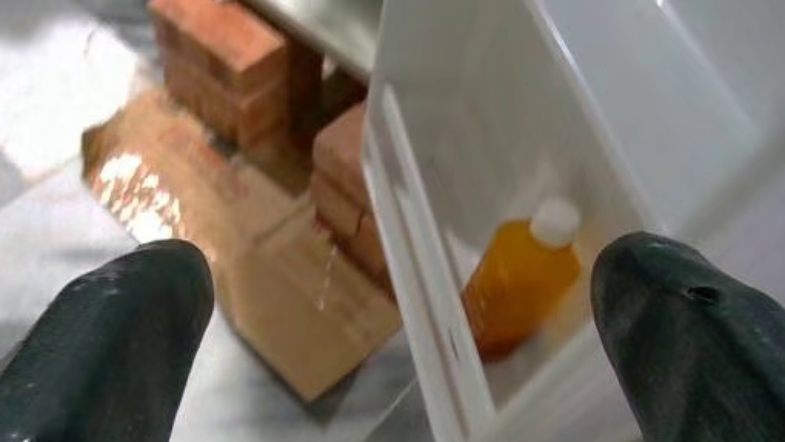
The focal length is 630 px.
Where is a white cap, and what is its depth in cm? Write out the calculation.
Location: (556, 214)
Opposite edges: (545, 245), (567, 201)
Apparent span = √((567 - 545)² + (245 - 201)²) = 49 px
Real span ≈ 3.3 cm
Depth = focal length × real span / apparent span = 630 × 3.3 / 49 = 42.4 cm
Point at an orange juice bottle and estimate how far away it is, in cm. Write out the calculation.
Location: (525, 271)
Opposite edges: (487, 250), (556, 303)
Apparent span = √((556 - 487)² + (303 - 250)²) = 87 px
Real span ≈ 6.0 cm
Depth = focal length × real span / apparent span = 630 × 6.0 / 87 = 43.4 cm
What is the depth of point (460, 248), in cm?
57.2
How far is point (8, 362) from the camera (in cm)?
6.4
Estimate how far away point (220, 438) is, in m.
0.786
